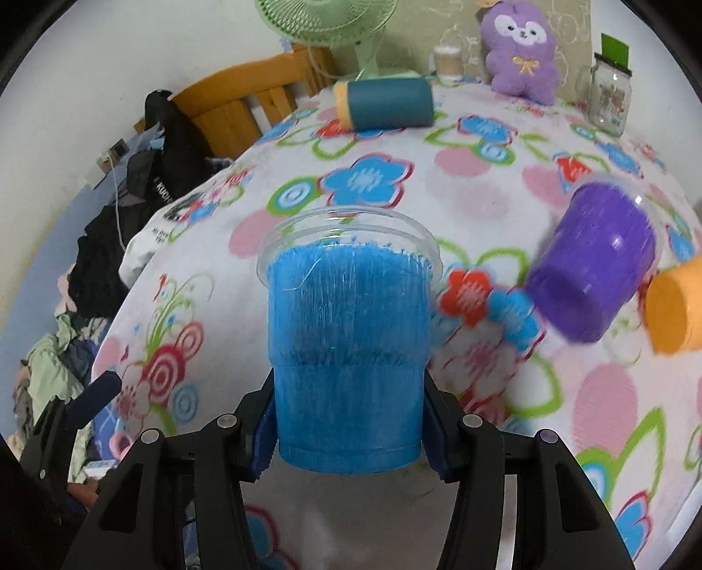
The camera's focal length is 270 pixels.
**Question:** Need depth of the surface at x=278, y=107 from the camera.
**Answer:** 56.7 centimeters.

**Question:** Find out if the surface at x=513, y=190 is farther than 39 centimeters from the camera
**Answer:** No.

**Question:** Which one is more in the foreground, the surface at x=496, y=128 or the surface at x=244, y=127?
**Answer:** The surface at x=496, y=128.

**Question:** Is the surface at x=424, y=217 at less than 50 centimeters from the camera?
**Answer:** Yes.

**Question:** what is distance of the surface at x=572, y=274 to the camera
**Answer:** 8.8 centimeters.

